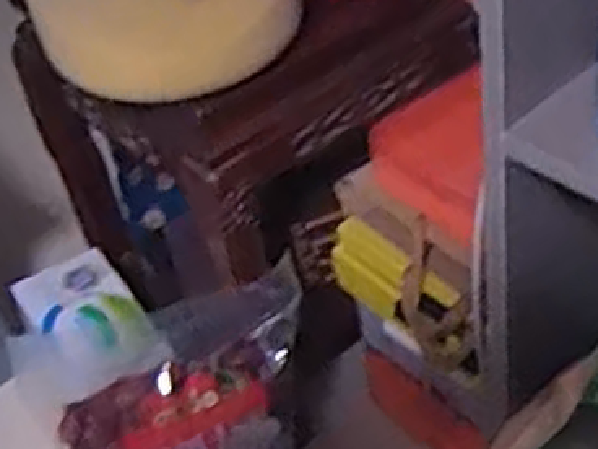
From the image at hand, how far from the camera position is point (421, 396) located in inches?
53.24

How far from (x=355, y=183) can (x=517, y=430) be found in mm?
508

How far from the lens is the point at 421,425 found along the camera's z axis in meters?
1.35

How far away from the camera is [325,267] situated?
1342 millimetres

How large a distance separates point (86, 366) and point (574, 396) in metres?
0.57

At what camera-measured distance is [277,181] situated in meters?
1.16

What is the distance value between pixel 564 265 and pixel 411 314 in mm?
411

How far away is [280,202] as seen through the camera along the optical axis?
117.9cm

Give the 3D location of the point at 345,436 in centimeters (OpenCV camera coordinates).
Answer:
(6.5, 28.9, 140.0)

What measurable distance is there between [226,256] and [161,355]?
0.488 feet

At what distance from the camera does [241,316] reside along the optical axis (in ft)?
3.81

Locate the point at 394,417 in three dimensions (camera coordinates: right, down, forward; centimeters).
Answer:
(12.9, 25.8, 136.9)

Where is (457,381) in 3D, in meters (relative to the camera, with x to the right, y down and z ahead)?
(0.171, 0.169, 1.090)

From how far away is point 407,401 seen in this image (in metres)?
1.36

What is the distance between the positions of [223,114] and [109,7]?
0.868 feet

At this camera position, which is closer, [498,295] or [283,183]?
[498,295]

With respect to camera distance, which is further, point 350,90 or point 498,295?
point 350,90

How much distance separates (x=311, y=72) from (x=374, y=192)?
18.0 centimetres

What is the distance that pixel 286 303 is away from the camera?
117.5 cm

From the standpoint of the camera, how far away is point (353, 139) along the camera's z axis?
3.893ft
